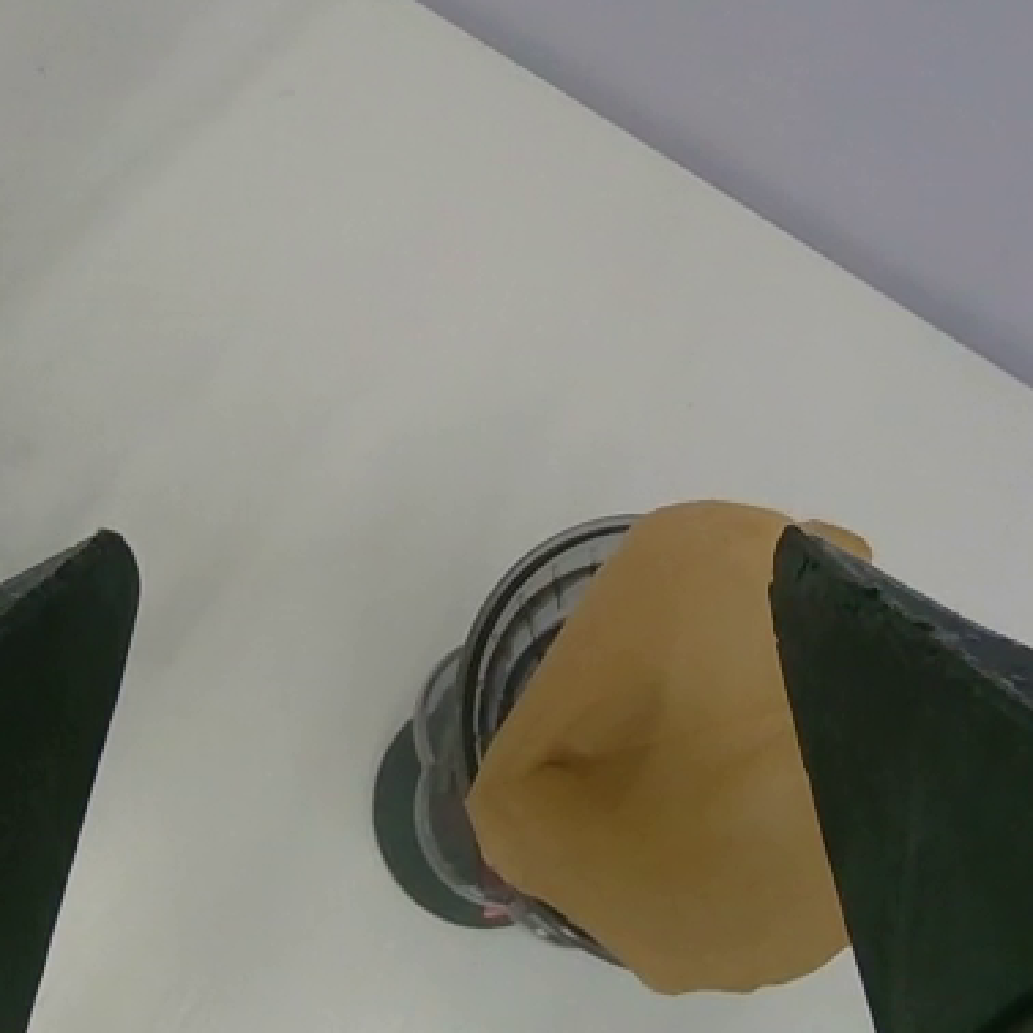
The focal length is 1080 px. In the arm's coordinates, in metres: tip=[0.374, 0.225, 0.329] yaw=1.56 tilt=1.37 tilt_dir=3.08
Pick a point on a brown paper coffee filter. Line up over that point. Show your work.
Brown paper coffee filter: at (640, 802)
Going straight down, the gripper lands at: (275, 834)
Gap right in the picture: about 0.055 m
Gap up in the picture: about -0.019 m, after correcting for the viewing angle (in raw pixels, the point is above the landing spot)
Picture right, in the arm's axes = (cos(yaw), sin(yaw)) = (cos(1.56), sin(1.56)) = (0.011, 1.000)
Picture up, in the arm's axes = (-sin(yaw), cos(yaw)) = (-1.000, 0.011)
Move = gap right * picture right + gap up * picture up = 0.055 * (0.011, 1.000) + (-0.019) * (-1.000, 0.011) = (0.020, 0.055) m
New position = tip + move = (0.374, 0.225) + (0.020, 0.055) = (0.394, 0.280) m
Length of the move = sqrt(0.020^2 + 0.055^2) = 0.059 m
Lined up before moving (within 0.02 m)? 0.059 >= 0.02, so no
